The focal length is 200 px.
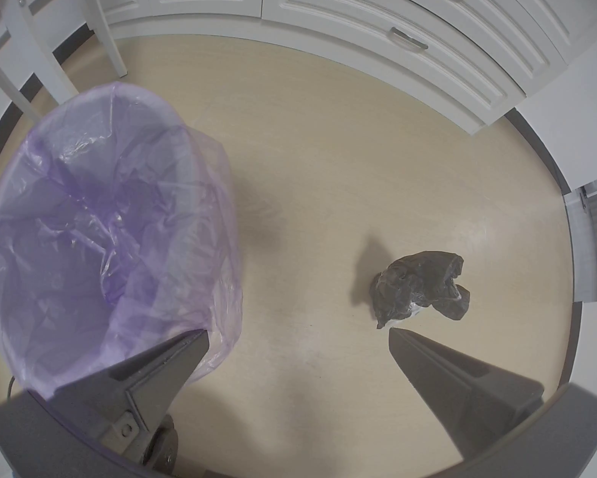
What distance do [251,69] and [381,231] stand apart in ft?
1.723

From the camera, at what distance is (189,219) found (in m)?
0.085

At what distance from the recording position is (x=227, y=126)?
365 mm

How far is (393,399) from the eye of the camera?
1.025ft

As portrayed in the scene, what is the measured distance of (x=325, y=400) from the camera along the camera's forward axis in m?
0.294

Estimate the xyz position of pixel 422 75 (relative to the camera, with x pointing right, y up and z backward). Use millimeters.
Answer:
(365, 472, -410)

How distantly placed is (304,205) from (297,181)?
2.02 inches

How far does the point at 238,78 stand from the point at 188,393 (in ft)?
2.249

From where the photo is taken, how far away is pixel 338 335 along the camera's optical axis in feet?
1.055

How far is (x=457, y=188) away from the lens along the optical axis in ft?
1.476

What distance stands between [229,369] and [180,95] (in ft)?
1.938

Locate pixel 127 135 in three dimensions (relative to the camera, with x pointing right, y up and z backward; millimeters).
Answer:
(-130, 78, -108)

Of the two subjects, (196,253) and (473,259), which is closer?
(196,253)

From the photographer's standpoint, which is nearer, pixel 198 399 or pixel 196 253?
pixel 196 253

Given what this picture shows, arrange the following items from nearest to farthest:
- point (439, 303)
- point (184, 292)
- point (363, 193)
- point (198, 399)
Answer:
1. point (184, 292)
2. point (439, 303)
3. point (198, 399)
4. point (363, 193)

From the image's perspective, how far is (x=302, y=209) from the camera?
1.168ft

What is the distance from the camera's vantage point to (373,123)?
1.433 ft

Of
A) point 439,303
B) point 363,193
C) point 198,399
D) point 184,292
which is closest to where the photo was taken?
point 184,292

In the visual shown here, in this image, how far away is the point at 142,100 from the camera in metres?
0.093

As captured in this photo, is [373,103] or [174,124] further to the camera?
[373,103]

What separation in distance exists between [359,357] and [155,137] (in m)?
0.409

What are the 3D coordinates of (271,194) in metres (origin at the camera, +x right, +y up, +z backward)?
(-0.049, 0.081, -0.352)

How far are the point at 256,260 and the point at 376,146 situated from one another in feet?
1.215
